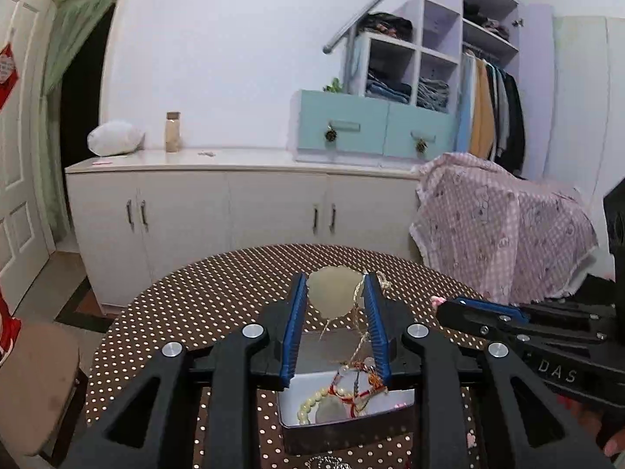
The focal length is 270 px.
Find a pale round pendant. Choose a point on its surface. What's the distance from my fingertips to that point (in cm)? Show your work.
Where the fingertips would meet: pixel (334, 283), depth ≈ 13.1 cm
Pale round pendant: pixel (333, 298), depth ≈ 12.2 cm
Forward = object depth - fingertip depth = 12.2 - 13.1 = -0.9 cm
Right of the fingertips ≈ -0.1 cm
Down from the fingertips ≈ 0.5 cm
Total distance = sqrt(forward^2 + right^2 + down^2) = sqrt((-0.9)^2 + (-0.1)^2 + 0.5^2) = 1.0 cm
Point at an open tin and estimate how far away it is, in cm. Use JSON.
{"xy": [348, 424], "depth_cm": 14.0}
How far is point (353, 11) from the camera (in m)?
1.167
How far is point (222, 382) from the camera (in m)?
0.052
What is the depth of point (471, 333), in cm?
13.3
